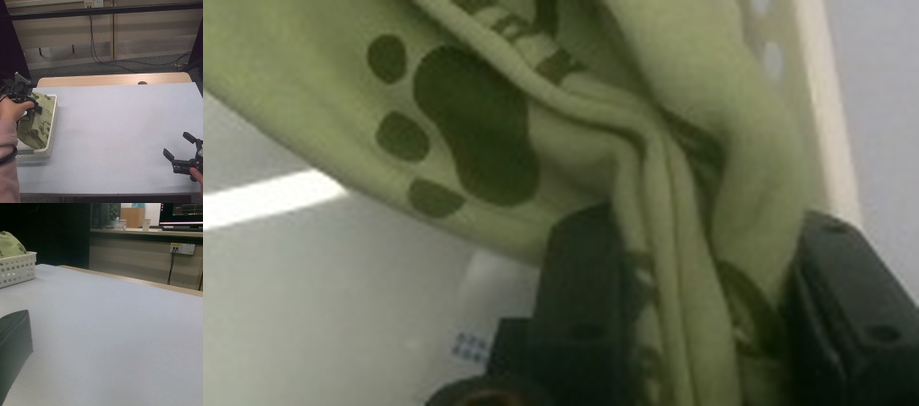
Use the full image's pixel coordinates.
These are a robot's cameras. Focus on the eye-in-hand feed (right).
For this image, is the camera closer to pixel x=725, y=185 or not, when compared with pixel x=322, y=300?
yes
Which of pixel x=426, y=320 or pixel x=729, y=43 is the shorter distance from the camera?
pixel x=729, y=43
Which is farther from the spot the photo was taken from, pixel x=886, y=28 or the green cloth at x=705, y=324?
pixel x=886, y=28
